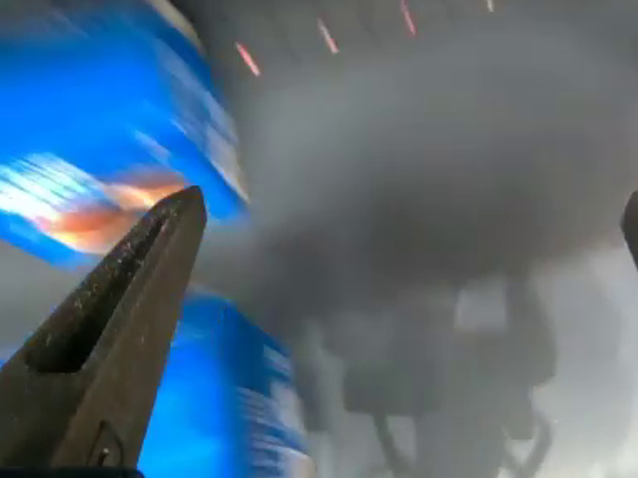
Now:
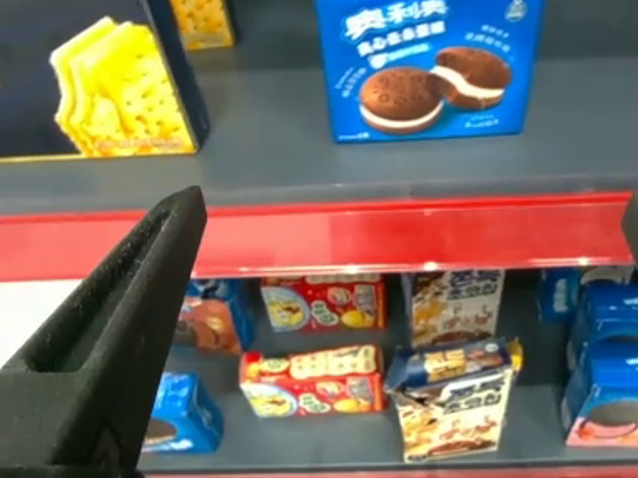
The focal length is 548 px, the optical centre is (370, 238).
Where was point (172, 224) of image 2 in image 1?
on the gripper
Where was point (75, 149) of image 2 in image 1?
out of view
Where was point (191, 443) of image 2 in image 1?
out of view
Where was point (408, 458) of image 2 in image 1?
out of view
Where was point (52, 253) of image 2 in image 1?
out of view
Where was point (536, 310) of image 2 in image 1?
hidden
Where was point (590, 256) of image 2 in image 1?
out of view
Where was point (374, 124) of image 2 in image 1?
out of view
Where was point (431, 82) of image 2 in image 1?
out of view
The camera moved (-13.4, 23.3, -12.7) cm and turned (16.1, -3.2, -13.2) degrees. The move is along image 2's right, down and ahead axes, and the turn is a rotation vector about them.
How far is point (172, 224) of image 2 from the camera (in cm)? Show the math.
Same point in image 1: it moves with the camera, so can't triangulate
Depth: about 11.1 cm
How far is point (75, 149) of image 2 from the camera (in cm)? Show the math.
Same point in image 1: out of view, so can't triangulate
Depth: about 31.0 cm
